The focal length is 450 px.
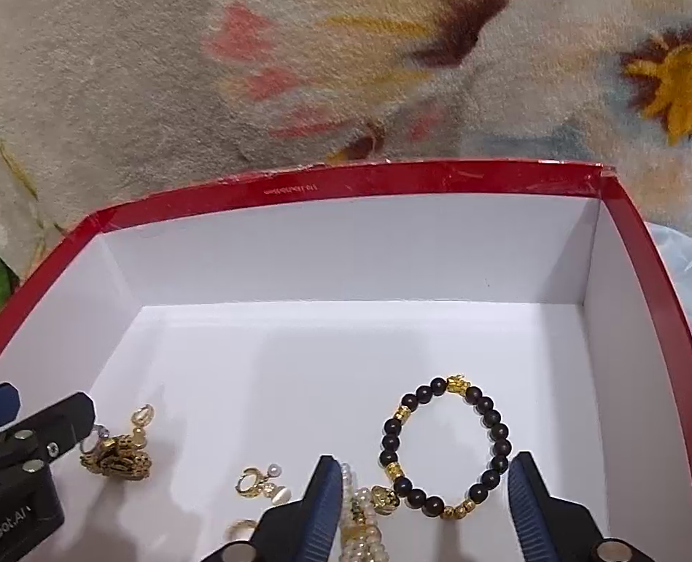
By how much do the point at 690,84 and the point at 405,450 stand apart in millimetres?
239

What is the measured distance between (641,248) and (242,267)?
0.740 feet

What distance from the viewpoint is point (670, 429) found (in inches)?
4.05

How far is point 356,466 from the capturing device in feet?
0.63

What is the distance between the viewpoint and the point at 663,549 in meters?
0.09

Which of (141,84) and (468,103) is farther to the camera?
(141,84)

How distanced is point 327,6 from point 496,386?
0.21 m

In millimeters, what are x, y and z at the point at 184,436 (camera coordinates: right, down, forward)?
(-92, 81, 228)

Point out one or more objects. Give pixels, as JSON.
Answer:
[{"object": "black bead bracelet", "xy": [448, 445]}]

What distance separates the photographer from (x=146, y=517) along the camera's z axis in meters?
0.19

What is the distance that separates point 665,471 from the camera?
0.331ft

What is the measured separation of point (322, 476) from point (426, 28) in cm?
20.8

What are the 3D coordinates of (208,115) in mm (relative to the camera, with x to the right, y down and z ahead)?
(-90, -108, 269)

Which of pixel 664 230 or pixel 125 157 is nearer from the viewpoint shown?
pixel 664 230

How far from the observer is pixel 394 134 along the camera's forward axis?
25.1 centimetres

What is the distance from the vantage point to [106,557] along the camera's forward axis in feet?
0.58

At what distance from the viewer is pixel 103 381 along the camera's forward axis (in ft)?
0.92

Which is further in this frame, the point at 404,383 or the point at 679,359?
the point at 404,383
